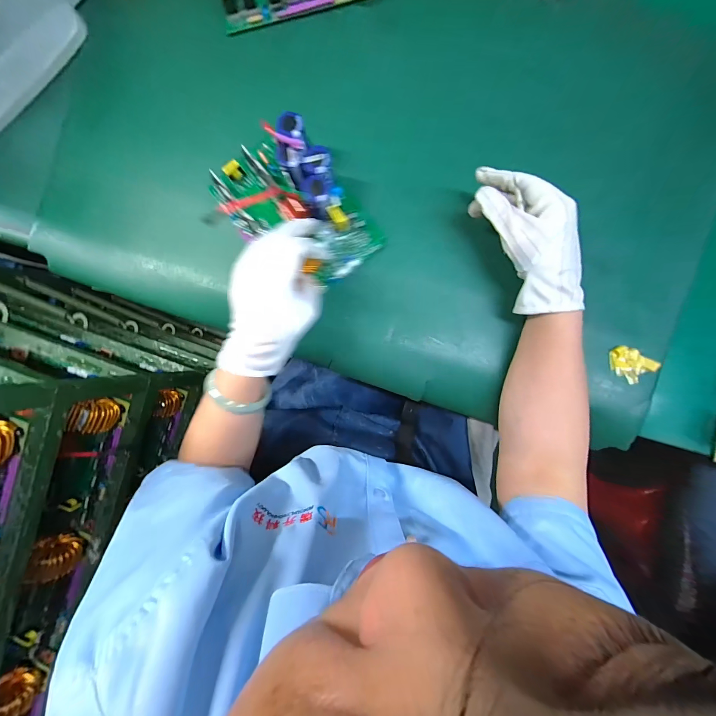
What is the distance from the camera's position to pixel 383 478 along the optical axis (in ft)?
1.191

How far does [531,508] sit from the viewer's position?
12.64 inches

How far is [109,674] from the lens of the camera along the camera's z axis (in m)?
0.163

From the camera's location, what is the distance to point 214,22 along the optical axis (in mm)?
412

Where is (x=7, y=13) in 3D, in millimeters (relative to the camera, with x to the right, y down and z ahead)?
(-409, -403, 372)

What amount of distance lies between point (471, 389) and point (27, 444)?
481 mm

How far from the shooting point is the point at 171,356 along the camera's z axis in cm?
67.7

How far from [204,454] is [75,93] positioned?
0.507 meters

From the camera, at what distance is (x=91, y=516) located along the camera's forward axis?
1.428 feet

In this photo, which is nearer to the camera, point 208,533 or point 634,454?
point 208,533

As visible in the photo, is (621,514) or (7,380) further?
(621,514)

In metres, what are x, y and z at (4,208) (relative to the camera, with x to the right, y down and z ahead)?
(-0.488, -0.206, 0.439)

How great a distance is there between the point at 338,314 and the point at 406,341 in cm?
9.4

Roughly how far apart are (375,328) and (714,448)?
44.8 cm

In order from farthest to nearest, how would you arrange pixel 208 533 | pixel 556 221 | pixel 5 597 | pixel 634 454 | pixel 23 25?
pixel 634 454 > pixel 23 25 > pixel 5 597 > pixel 556 221 > pixel 208 533

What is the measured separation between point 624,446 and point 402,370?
0.954ft

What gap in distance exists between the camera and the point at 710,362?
0.374m

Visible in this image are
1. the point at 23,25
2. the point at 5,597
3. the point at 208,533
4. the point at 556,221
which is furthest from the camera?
the point at 23,25

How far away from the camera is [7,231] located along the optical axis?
43.3cm

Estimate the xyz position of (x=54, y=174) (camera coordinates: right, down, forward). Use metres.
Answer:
(-0.409, -0.247, 0.429)

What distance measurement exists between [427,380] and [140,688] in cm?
34.1

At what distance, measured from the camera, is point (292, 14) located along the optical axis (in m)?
0.395

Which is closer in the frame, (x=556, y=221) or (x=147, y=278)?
(x=556, y=221)
